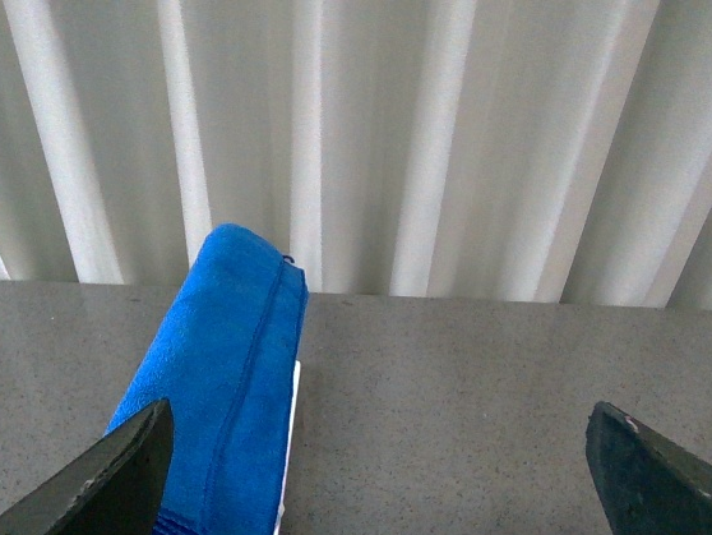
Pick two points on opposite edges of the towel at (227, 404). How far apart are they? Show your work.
Real size ~ 10.8 cm
Opposite edges: (126, 393), (293, 412)
Size in pixels = sqrt((293 - 126)**2 + (412 - 393)**2) = 168 px
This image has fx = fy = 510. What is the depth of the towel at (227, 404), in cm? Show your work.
Depth = focal length * real size / size in pixels = 510 * 10.8 / 168 = 32.8 cm
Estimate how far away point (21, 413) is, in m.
0.49
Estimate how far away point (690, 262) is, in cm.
70.9
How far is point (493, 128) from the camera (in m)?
0.61
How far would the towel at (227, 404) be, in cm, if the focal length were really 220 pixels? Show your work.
Depth = focal length * real size / size in pixels = 220 * 10.8 / 168 = 14.1 cm
